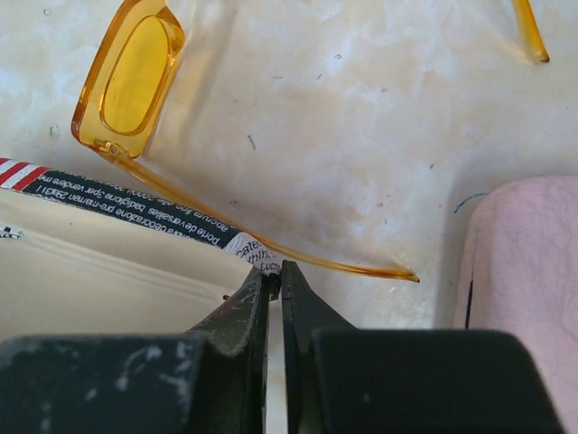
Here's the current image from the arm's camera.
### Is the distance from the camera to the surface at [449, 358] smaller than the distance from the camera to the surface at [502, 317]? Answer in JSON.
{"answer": true}

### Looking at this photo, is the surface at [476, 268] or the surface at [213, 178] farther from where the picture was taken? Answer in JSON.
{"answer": "surface at [213, 178]"}

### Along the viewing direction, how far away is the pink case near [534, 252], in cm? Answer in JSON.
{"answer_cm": 12.0}

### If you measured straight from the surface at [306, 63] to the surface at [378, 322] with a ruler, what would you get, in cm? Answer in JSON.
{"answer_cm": 12.5}

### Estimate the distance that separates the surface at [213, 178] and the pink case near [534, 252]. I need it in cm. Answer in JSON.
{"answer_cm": 13.5}

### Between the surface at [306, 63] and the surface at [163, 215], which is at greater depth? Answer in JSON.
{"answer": "surface at [306, 63]"}

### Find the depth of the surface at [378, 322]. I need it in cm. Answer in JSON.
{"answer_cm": 16.3}

